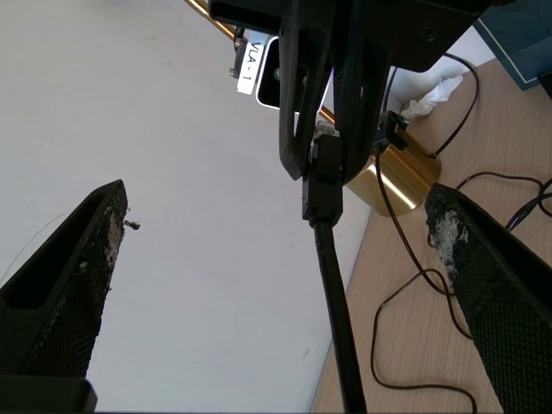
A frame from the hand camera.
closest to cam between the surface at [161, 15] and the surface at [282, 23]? The surface at [282, 23]
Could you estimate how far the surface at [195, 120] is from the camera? ~51.1 cm
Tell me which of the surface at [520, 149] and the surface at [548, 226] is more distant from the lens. The surface at [520, 149]
